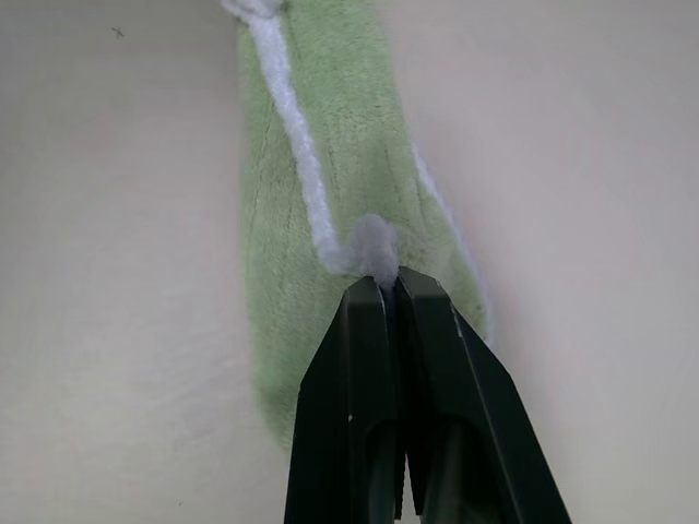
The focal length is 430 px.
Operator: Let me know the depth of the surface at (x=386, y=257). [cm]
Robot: roughly 9 cm
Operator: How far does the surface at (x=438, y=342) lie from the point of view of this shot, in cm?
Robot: roughly 7 cm
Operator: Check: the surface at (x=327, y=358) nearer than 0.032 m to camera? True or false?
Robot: false
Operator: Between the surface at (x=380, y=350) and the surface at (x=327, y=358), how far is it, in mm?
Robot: roughly 9 mm
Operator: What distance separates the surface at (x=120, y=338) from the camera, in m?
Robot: roughly 0.15 m
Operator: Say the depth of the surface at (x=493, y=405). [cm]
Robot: roughly 6 cm
